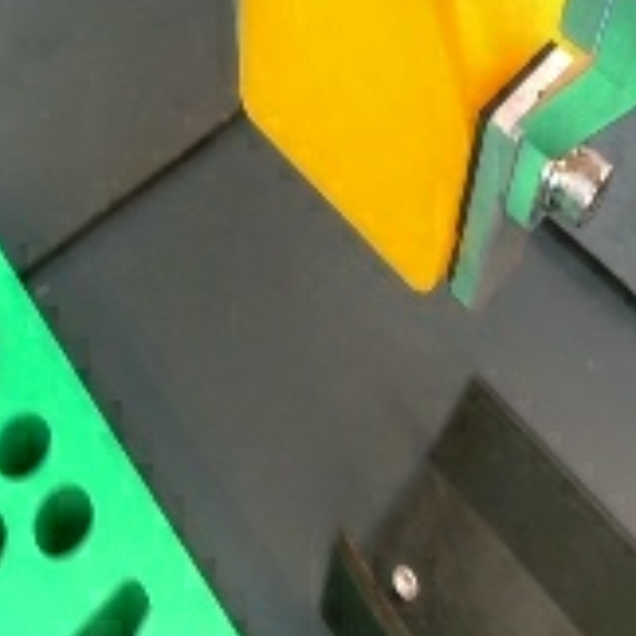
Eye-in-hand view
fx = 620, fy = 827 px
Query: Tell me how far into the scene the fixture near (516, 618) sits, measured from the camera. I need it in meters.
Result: 0.277 meters
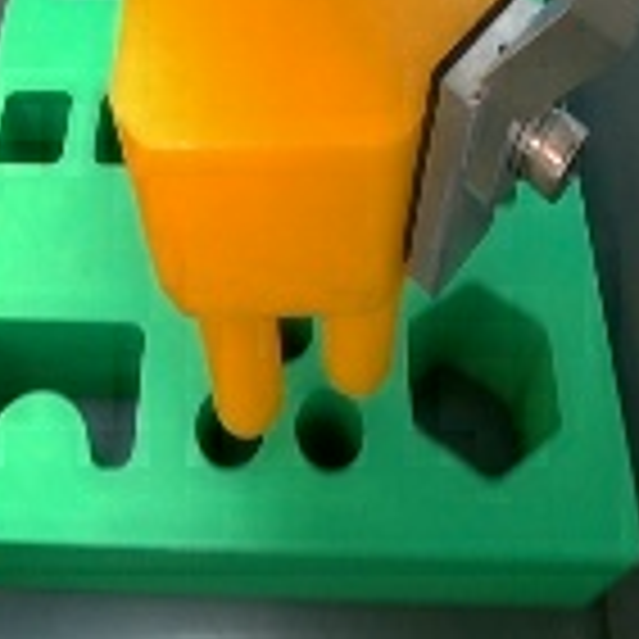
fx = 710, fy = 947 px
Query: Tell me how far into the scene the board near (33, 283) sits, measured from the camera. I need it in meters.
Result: 0.241 meters
